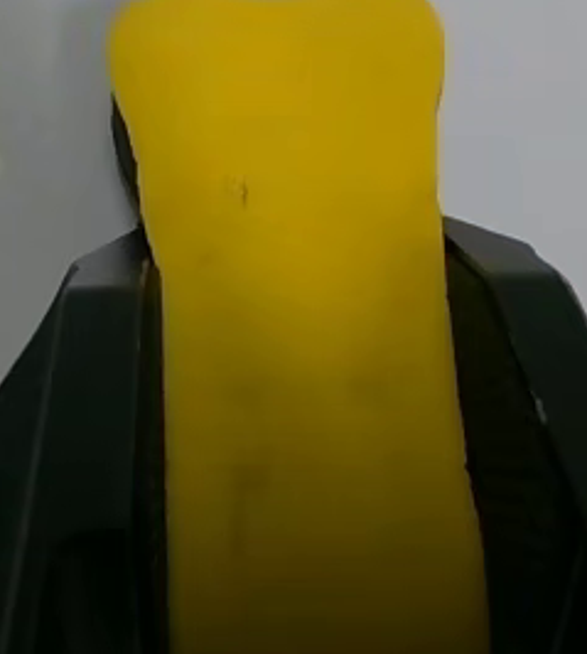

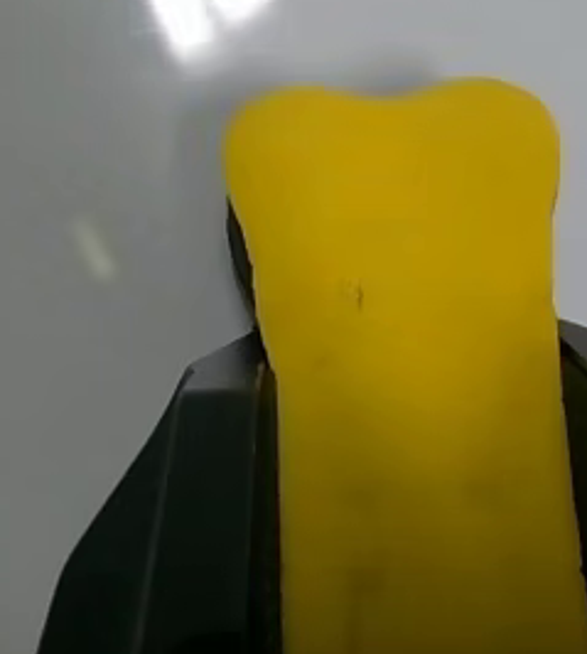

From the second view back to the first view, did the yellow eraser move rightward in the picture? No
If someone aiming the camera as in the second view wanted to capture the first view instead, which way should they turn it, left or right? Right
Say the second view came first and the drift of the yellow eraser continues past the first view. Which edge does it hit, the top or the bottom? The top
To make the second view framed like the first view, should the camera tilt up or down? Down
